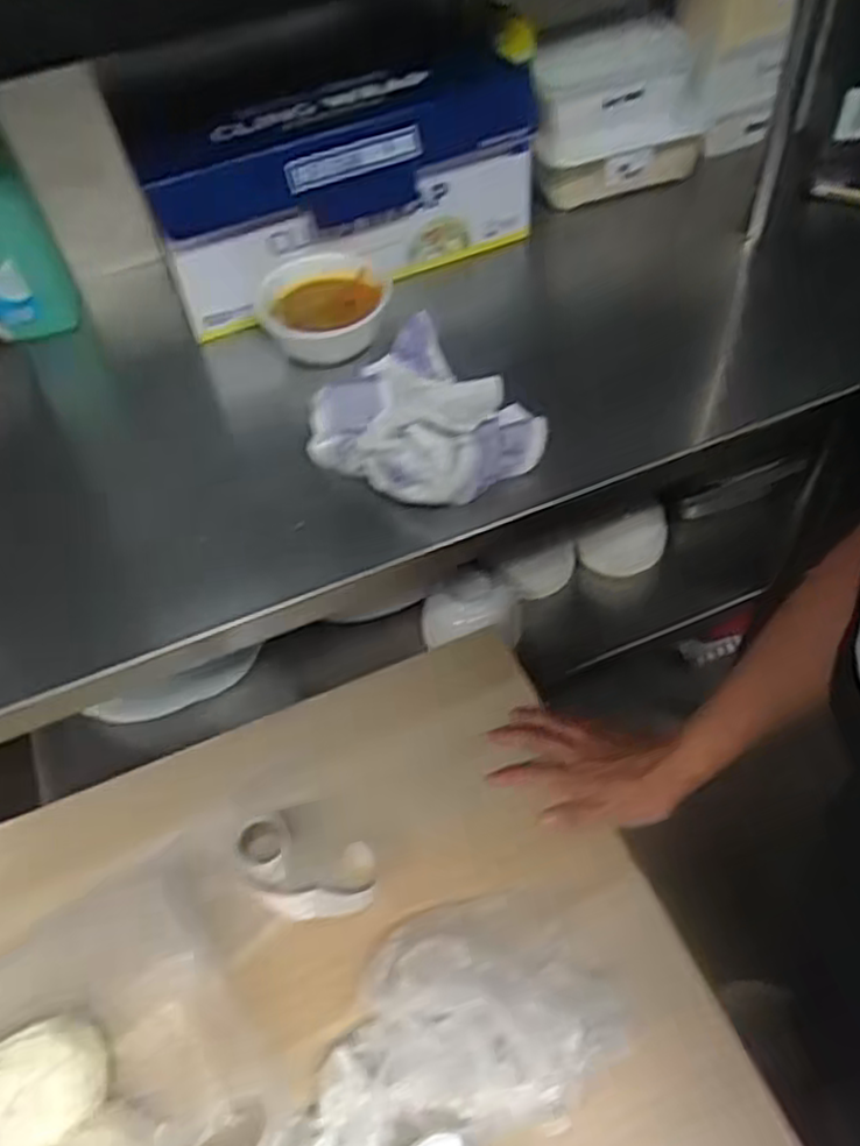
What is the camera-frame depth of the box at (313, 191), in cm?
79.0
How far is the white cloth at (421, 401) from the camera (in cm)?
70.3
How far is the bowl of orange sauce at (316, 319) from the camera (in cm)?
77.2
